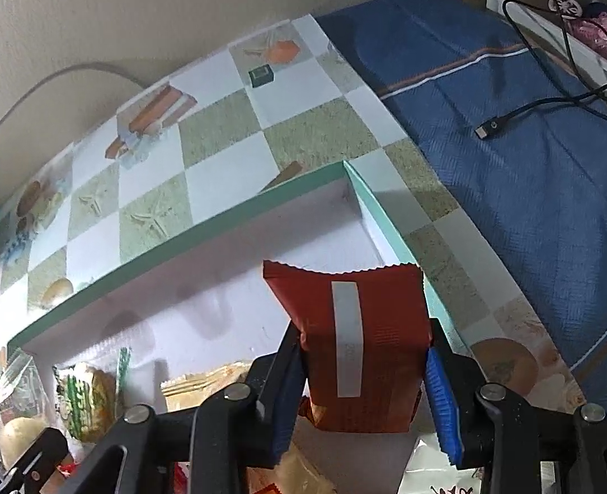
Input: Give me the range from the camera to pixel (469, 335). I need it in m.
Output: 0.154 m
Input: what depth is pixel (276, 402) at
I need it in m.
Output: 0.078 m
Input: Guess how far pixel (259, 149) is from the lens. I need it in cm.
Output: 23.9 cm
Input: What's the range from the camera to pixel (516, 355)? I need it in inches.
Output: 5.6 in
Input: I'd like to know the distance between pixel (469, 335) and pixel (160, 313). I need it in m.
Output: 0.177 m
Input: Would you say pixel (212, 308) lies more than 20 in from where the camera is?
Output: No
